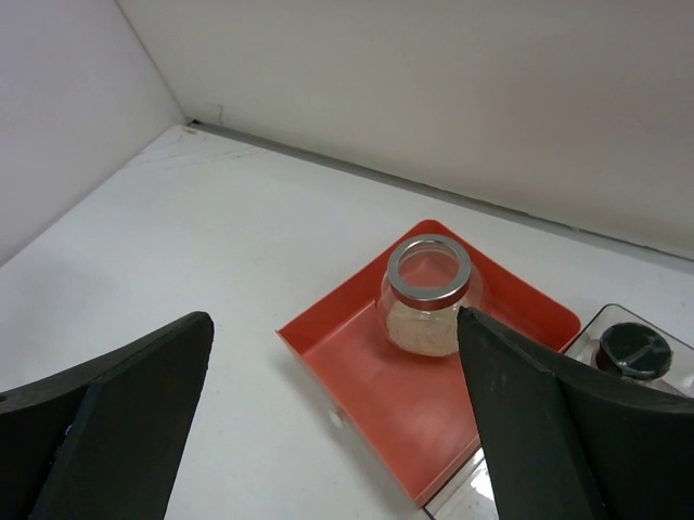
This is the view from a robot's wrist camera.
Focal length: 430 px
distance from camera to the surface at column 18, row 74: 587 mm
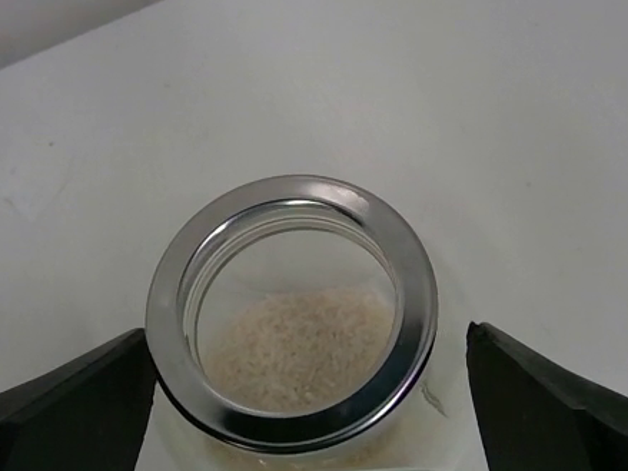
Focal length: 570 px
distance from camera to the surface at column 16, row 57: 338 mm
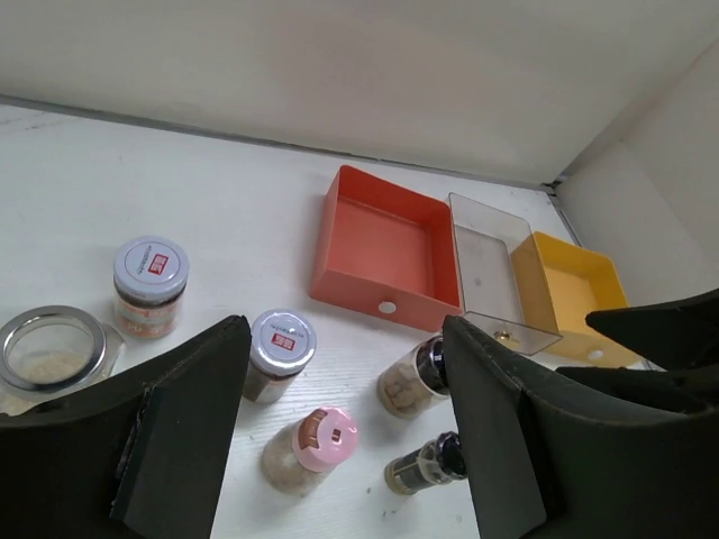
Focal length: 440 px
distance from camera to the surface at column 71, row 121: 538 mm
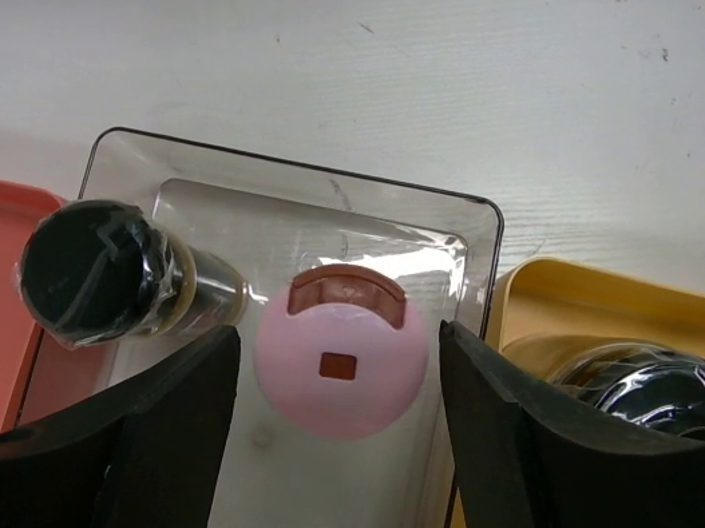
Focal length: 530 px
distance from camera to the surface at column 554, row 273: 203 mm
